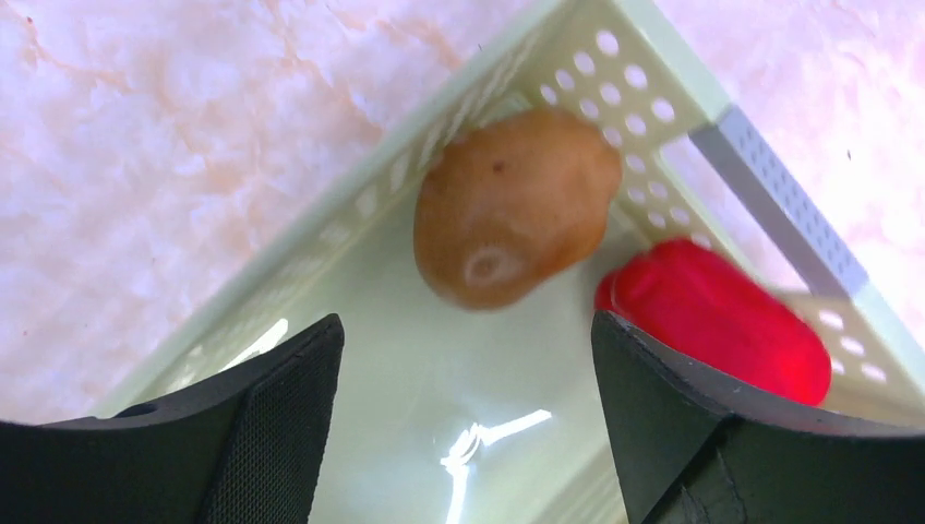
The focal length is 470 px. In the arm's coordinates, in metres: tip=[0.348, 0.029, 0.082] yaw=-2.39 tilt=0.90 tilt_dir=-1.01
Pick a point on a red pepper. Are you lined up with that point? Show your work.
Red pepper: pixel (679, 292)
Spot straight below the gripper: (436, 305)
Gap right in the image ≈ 0.088 m
Gap up in the image ≈ 0.008 m
Image right, in the arm's axes = (cos(yaw), sin(yaw)) = (cos(-2.39), sin(-2.39)) = (-0.731, -0.683)
Image up, in the arm's axes = (-sin(yaw), cos(yaw)) = (0.683, -0.731)
Move = gap right × image right + gap up × image up = 0.088 × (-0.731, -0.683) + 0.008 × (0.683, -0.731) = (-0.059, -0.066) m
Goal = tip + move = (0.348, 0.029) + (-0.059, -0.066) = (0.289, -0.037) m
Distance to move = √((-0.059)² + (-0.066)²) = 0.089 m
Lined up (within 0.02 m)? 0.089 ≥ 0.02, so no
